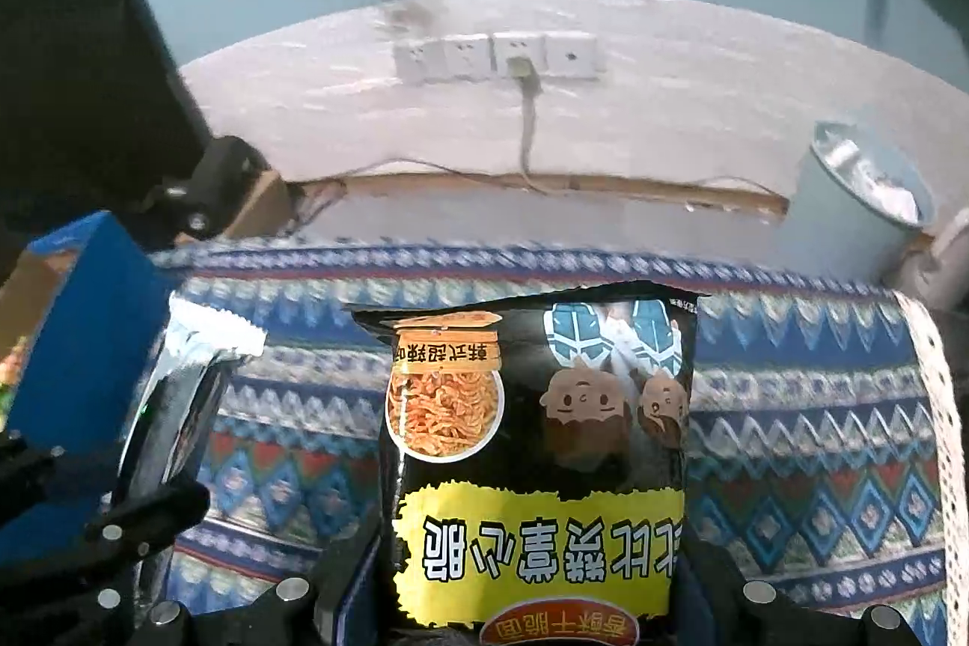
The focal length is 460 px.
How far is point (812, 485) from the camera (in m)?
0.234
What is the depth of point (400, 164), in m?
0.863
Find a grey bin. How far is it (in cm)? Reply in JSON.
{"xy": [838, 233], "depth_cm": 55.4}
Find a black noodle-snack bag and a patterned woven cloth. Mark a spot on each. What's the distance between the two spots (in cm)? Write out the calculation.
Black noodle-snack bag: pixel (535, 432), depth ≈ 9.1 cm
Patterned woven cloth: pixel (826, 445), depth ≈ 24.0 cm
Gap across the image ≈ 18.5 cm
Depth gap = 24.0 - 9.1 = 14.9 cm
Distance = sqrt(gap across the image^2 + depth gap^2) = sqrt(18.5^2 + 14.9^2) = 23.8 cm
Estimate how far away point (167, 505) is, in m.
0.117
